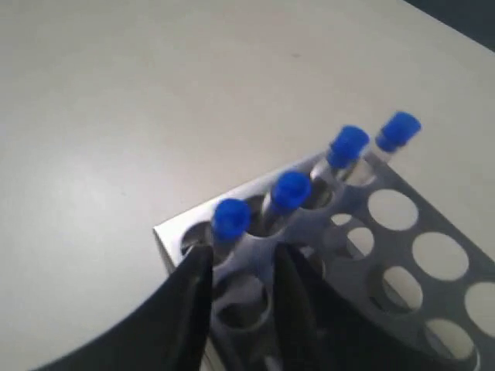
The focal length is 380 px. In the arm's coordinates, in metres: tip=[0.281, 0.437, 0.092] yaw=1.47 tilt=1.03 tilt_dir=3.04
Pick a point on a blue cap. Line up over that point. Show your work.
Blue cap: pixel (403, 127)
Going straight down, the gripper lands at: (242, 301)
Offset right in the picture ≈ 0.064 m
Offset up in the picture ≈ 0.061 m
Picture right, in the arm's axes = (cos(yaw), sin(yaw)) = (cos(1.47), sin(1.47)) = (0.101, 0.995)
Picture up, in the arm's axes = (-sin(yaw), cos(yaw)) = (-0.995, 0.101)
Move = offset right × picture right + offset up × picture up = 0.064 × (0.101, 0.995) + 0.061 × (-0.995, 0.101) = (-0.054, 0.070) m
New position = tip + move = (0.281, 0.437) + (-0.054, 0.070) = (0.227, 0.507) m
Length of the move = √((-0.054)² + 0.070²) = 0.088 m
Lined up before moving (within 0.02 m)? 0.088 ≥ 0.02, so no
